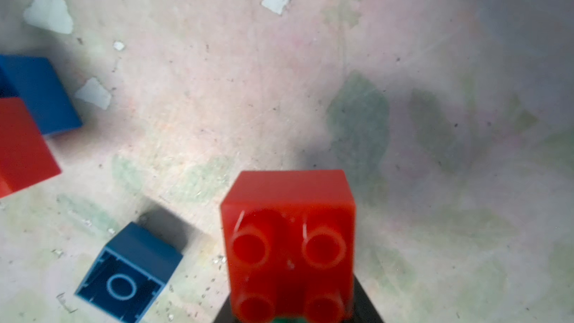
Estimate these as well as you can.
the blue brick located at (123, 283) distance from viewpoint:
5 in
